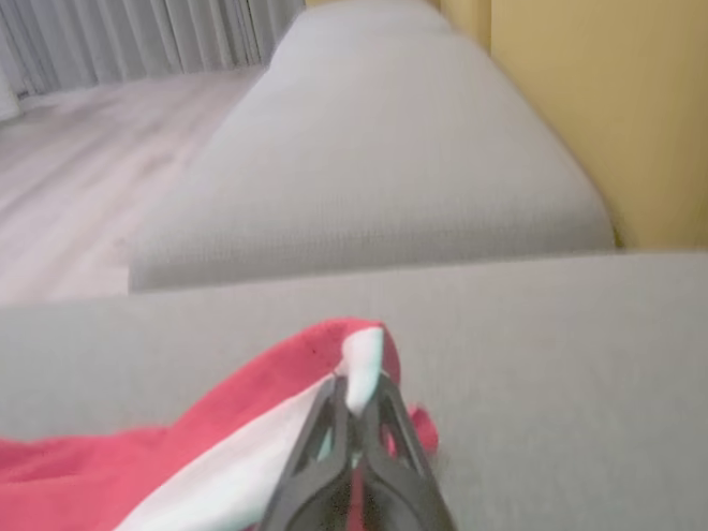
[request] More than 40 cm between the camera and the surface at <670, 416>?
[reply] no
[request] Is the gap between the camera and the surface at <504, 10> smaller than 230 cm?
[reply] yes
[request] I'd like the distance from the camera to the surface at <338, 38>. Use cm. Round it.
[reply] about 154 cm
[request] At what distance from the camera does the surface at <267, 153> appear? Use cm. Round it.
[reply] about 74 cm
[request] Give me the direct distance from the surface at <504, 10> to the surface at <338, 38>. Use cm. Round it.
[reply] about 47 cm
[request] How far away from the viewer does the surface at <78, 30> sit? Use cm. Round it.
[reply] about 360 cm
